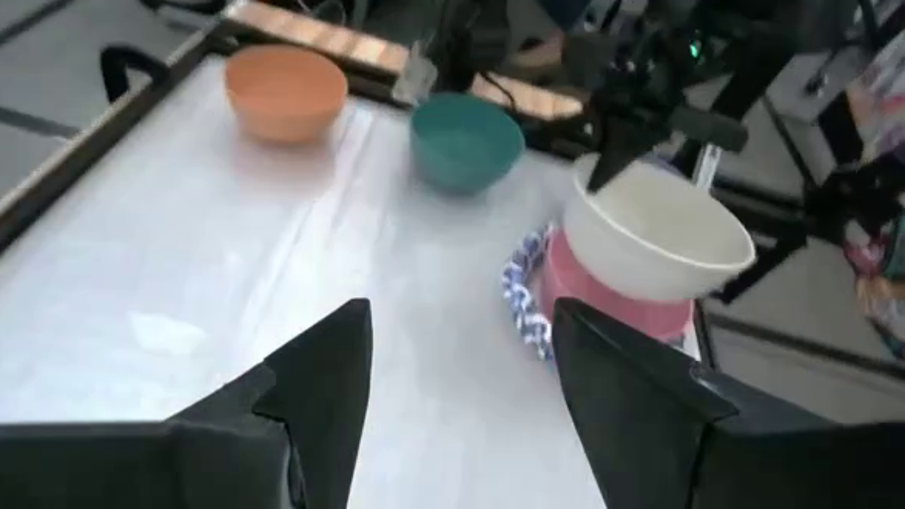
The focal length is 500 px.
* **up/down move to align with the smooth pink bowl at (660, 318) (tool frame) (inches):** 7.3 down
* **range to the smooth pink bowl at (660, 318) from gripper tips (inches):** 17.5
